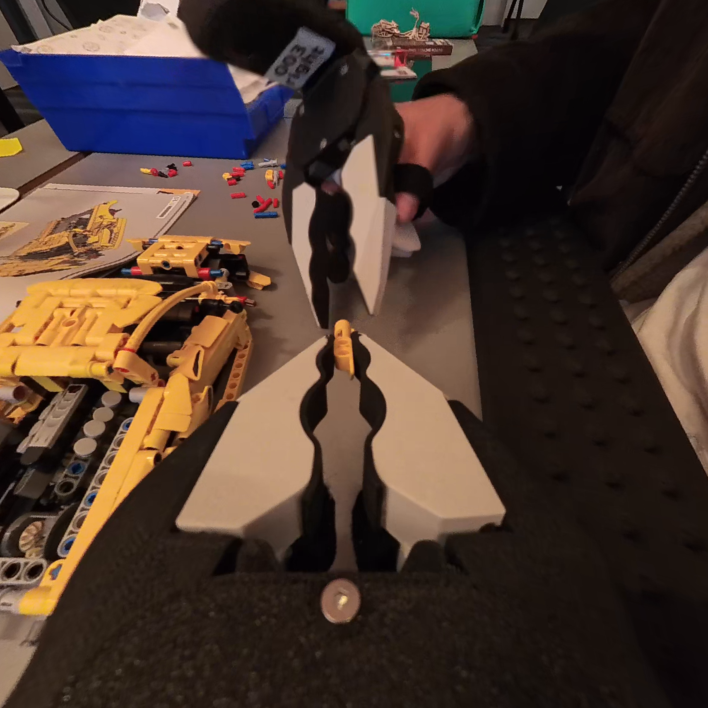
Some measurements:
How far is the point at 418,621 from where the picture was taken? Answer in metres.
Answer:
Maybe 0.046 m.
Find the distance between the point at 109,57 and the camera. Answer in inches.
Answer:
The depth is 14.9 in.
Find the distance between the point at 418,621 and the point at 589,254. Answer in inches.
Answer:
They're about 12.3 in apart.
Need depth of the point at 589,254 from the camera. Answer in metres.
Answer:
0.273 m from the camera.
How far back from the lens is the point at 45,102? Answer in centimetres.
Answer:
Depth: 42.5 cm.
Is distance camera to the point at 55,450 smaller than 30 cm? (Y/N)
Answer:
Y.
